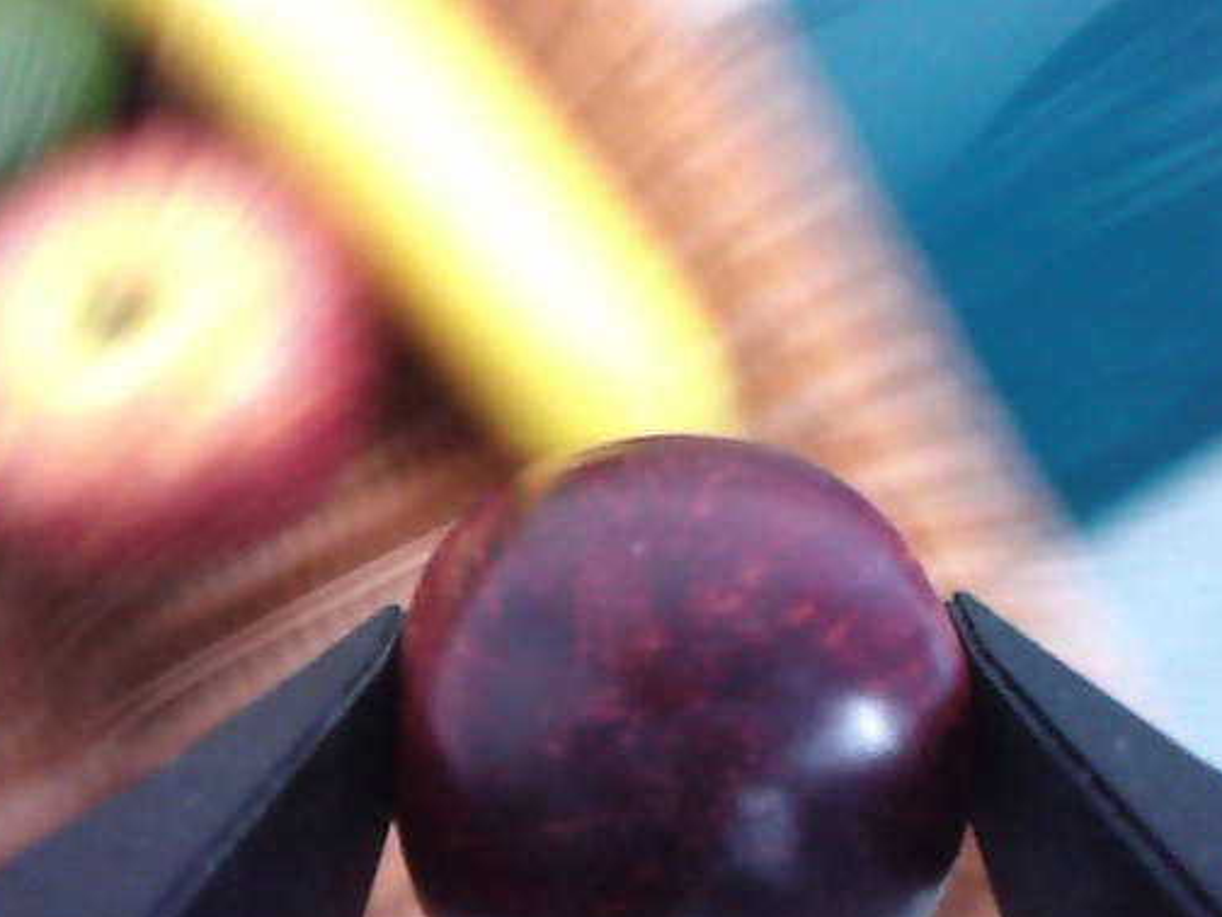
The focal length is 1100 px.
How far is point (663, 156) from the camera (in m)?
0.231
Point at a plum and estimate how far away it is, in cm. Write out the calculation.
Pixel: (682, 695)
Endpoints: (403, 691), (968, 691)
Span in the image = 968 - 403 = 565 px
Actual span ≈ 5.4 cm
Depth = focal length · actual span / span in the image = 1100 · 5.4 / 565 = 10.5 cm
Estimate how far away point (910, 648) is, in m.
0.107
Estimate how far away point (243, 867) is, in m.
0.083
